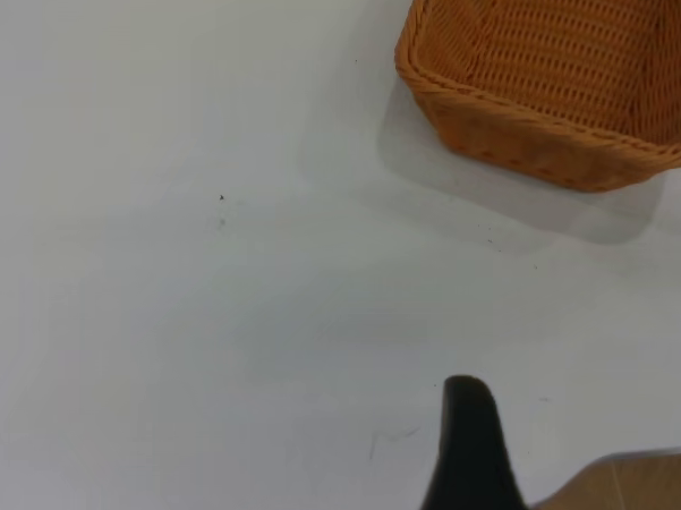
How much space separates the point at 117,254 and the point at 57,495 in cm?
16.0

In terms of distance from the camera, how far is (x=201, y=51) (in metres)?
0.57

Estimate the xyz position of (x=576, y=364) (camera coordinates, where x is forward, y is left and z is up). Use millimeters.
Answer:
(429, -146, -68)

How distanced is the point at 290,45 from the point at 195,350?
0.27m

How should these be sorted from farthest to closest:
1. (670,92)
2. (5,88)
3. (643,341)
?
1. (5,88)
2. (670,92)
3. (643,341)

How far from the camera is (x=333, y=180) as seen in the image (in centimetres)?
50.4

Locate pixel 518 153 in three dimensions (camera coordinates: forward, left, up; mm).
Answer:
(463, -119, 68)

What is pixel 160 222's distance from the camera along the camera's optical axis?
1.623 ft

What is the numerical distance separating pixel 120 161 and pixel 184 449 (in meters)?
0.22

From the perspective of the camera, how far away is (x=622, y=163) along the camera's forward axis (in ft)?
1.34

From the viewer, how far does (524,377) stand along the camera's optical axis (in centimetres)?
42.6

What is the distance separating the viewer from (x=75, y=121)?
0.54 m

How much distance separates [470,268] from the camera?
0.46 metres

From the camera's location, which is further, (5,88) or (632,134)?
(5,88)

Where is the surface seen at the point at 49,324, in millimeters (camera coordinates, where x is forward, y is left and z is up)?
(463, 191, -46)

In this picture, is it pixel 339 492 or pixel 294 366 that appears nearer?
pixel 339 492

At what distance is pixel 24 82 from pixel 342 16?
0.26m

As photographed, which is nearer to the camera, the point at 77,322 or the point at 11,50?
the point at 77,322

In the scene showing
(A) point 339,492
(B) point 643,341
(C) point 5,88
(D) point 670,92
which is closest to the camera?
(A) point 339,492

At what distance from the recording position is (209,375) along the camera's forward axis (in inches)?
17.31

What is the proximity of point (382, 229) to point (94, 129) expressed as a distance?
23.5 centimetres

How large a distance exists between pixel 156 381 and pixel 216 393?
4.0 cm

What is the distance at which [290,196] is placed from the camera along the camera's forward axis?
1.638ft
